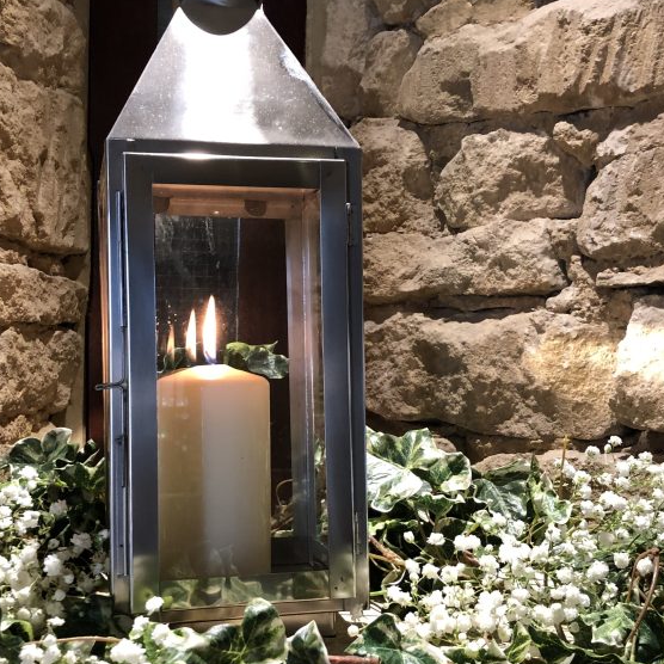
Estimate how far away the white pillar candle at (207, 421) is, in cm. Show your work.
Edge pixels: (212, 297), (212, 578)
Physical size ≈ 24.1 cm
Apparent size = 578 - 297 = 281 px
Focal length ≈ 1010 px
Depth = focal length * physical size / apparent size = 1010 * 24.1 / 281 = 86.6 cm
